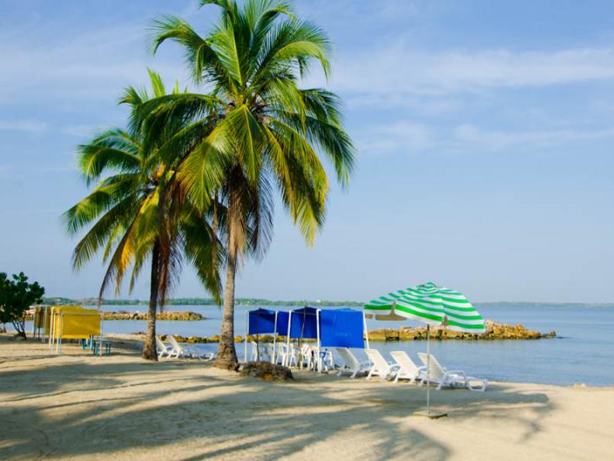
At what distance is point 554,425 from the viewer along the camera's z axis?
10358 millimetres

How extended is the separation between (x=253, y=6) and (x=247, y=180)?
13.9ft

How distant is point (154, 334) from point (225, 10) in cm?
998

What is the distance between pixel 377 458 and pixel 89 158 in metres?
14.3

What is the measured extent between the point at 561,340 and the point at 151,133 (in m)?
50.5

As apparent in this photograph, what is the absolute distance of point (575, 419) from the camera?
36.2 ft

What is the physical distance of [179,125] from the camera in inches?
627

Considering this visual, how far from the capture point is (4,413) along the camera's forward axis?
29.8 feet

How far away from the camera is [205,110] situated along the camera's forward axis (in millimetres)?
15983

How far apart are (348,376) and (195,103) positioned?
8602 millimetres

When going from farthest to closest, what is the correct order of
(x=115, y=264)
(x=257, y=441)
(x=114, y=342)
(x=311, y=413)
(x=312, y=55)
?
(x=114, y=342), (x=115, y=264), (x=312, y=55), (x=311, y=413), (x=257, y=441)

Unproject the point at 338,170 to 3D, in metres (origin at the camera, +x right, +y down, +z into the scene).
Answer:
(0.80, -1.54, 16.22)

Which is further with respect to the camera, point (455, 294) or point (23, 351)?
point (23, 351)

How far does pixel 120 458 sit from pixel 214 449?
114 cm

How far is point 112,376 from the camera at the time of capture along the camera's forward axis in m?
14.1

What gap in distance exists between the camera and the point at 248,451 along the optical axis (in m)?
7.68

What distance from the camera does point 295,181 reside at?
15772mm

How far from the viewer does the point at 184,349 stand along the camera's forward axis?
86.8ft

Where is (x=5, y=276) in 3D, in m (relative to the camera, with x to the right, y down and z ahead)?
(-13.27, 2.03, 27.86)

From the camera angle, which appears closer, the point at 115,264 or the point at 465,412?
the point at 465,412

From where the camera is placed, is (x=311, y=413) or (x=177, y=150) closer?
(x=311, y=413)

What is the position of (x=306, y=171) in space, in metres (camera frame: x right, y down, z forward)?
(-0.02, -1.49, 15.98)

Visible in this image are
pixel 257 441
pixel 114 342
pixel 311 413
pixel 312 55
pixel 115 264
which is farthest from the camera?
pixel 114 342
